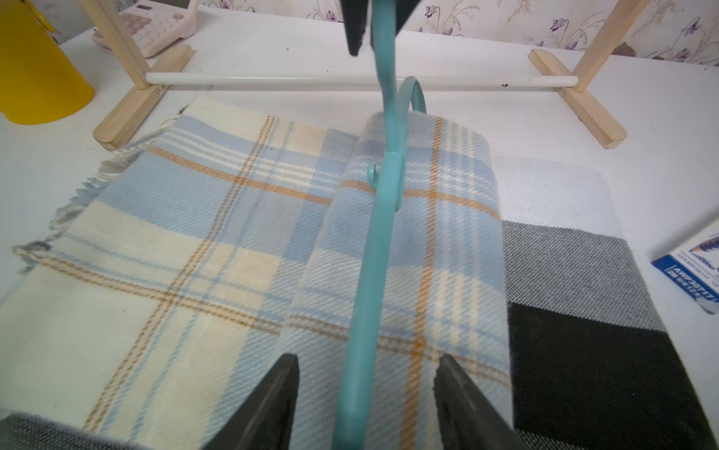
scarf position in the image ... x=428, y=241
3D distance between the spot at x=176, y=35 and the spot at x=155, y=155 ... 33.1 cm
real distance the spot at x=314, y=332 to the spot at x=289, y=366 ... 4.9 cm
